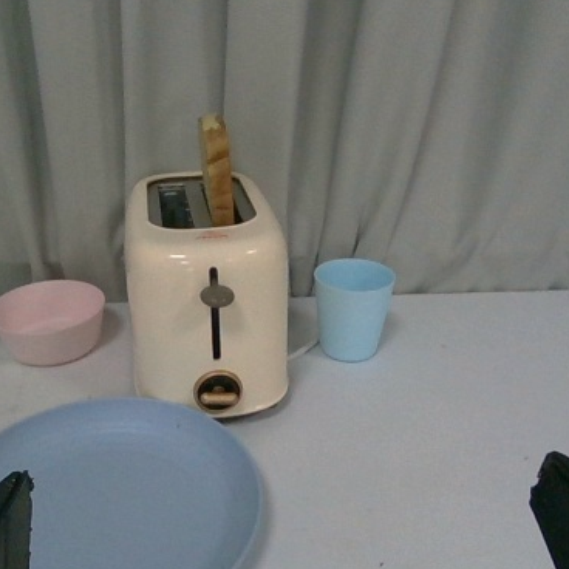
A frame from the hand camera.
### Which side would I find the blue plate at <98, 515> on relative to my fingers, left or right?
left

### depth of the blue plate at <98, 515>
439 millimetres

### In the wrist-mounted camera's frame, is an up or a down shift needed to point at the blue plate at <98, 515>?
down

